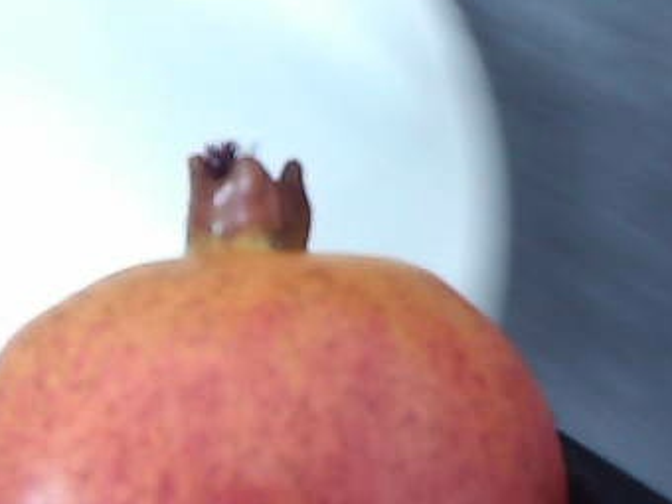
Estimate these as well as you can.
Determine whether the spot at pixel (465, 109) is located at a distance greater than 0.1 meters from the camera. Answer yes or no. Yes.
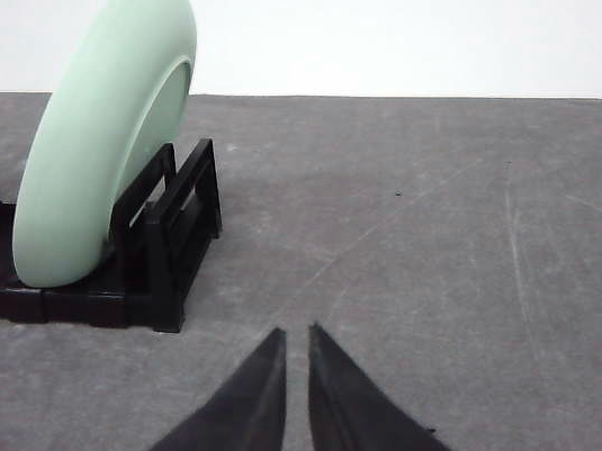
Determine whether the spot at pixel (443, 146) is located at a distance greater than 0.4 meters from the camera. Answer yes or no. Yes.
